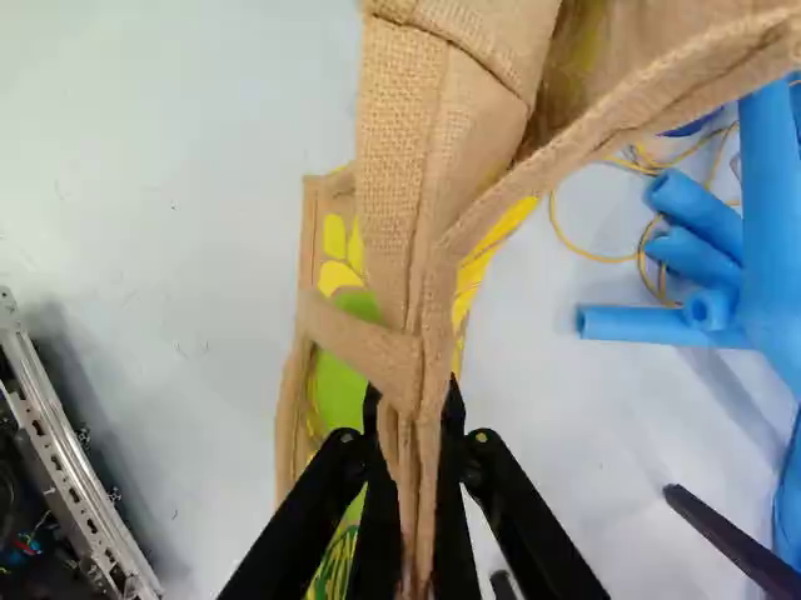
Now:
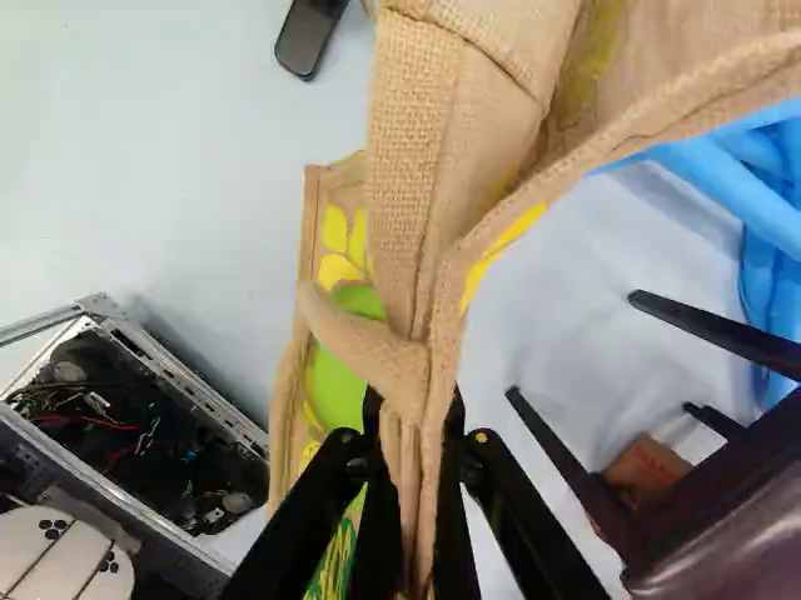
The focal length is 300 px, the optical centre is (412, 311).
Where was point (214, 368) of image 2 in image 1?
[112, 431]
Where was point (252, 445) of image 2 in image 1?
[112, 569]
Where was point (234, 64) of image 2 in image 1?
[305, 93]
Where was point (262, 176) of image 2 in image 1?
[284, 218]
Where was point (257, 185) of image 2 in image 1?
[274, 226]
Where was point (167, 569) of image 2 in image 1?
out of view
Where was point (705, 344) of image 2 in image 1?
[727, 564]
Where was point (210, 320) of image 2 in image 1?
[137, 366]
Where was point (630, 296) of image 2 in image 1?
[666, 489]
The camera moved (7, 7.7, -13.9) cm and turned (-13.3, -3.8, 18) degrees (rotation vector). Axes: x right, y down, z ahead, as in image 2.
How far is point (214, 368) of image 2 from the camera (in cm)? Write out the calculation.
Same point in image 1: (112, 431)
Lens distortion: too large to triangulate
Depth by eye ~ 66.3 cm
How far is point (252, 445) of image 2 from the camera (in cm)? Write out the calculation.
Same point in image 1: (112, 569)
Lens distortion: too large to triangulate
Depth by eye ~ 63.3 cm
